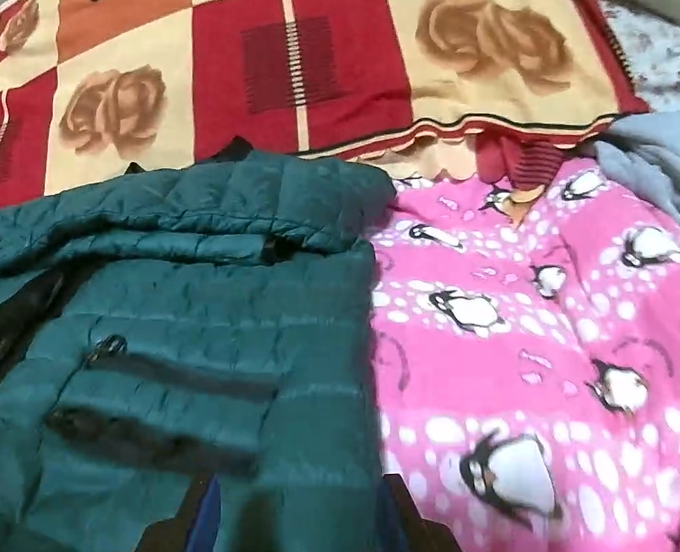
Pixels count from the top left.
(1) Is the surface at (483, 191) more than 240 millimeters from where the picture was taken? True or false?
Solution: True
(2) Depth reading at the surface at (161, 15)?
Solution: 530 millimeters
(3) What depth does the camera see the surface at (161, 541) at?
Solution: 69 millimeters
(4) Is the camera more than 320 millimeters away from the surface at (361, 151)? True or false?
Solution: True
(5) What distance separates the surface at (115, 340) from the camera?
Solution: 214 millimeters
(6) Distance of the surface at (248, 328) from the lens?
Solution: 225 millimeters
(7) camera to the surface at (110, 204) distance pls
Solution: 314 millimeters
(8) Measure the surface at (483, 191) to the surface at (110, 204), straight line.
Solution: 380 millimeters
